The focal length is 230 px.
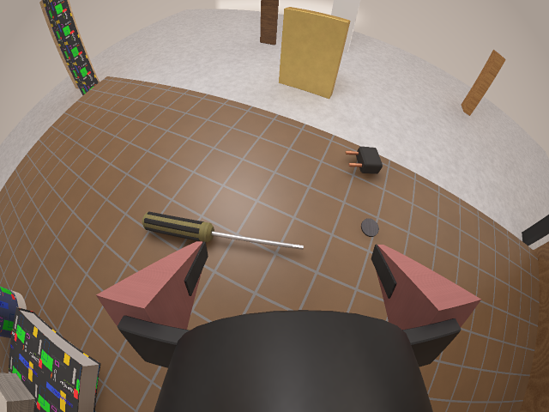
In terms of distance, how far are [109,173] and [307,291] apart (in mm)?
278

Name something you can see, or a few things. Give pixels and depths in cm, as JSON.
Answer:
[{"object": "screwdriver", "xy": [196, 230], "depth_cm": 19.4}, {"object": "coin", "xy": [370, 227], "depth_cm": 22.3}, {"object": "charger", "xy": [366, 160], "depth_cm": 24.7}]

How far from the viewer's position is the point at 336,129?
64.55 inches

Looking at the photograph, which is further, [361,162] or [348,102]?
[348,102]

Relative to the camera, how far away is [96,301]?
0.551 feet

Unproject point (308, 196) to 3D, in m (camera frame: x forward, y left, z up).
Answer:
(0.240, -0.036, 0.010)

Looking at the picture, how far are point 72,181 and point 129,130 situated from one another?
0.378 feet

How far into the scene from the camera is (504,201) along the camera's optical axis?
4.723ft

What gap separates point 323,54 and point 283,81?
0.498 m

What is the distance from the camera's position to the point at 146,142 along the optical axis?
27.1 cm

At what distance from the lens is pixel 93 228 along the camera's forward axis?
206 millimetres

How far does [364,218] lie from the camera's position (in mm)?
230

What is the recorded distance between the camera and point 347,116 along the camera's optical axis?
173.5cm

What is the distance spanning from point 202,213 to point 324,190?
0.132 m

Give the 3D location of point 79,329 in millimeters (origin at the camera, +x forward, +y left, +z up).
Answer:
(150, 202, -128)

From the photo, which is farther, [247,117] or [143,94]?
[143,94]

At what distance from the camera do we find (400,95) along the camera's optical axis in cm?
203.2
